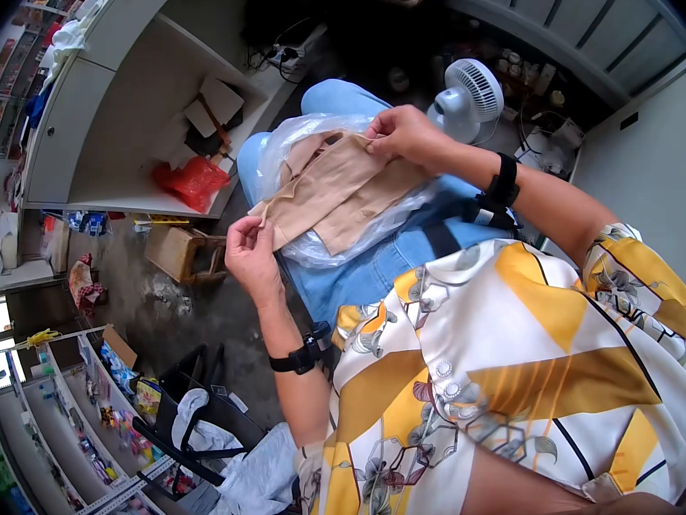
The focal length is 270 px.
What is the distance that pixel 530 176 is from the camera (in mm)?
245

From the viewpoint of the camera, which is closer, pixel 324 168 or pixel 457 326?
pixel 457 326

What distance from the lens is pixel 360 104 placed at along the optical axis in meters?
0.40

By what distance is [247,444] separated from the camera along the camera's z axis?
84.1cm

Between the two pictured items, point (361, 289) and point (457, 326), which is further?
point (361, 289)

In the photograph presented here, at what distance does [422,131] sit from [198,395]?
1.14 m

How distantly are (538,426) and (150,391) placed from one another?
2199 millimetres

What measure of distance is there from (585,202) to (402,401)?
295 mm

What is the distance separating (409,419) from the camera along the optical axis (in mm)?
197

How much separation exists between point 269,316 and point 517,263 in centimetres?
30.1

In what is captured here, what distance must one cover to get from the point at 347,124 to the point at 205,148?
3.476 feet

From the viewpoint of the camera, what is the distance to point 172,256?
0.96 metres

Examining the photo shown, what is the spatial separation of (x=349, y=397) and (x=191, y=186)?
110.1 centimetres

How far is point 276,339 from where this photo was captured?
35.0cm

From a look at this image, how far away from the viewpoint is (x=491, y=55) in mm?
846

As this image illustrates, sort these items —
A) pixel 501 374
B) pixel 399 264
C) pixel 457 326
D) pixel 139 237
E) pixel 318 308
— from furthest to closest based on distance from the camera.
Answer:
pixel 139 237
pixel 318 308
pixel 399 264
pixel 457 326
pixel 501 374

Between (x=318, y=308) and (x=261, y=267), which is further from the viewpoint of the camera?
(x=318, y=308)

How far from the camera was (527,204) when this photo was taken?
0.847 feet

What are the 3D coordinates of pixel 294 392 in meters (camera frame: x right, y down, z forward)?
(-0.070, 0.191, 0.349)

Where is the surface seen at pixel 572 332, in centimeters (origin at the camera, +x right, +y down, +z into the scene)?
(17.1, 5.5, 14.2)

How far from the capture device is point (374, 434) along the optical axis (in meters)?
0.21

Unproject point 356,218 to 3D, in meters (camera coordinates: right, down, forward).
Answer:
(0.020, -0.059, 0.404)

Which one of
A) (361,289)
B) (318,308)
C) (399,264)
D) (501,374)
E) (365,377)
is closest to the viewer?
(501,374)
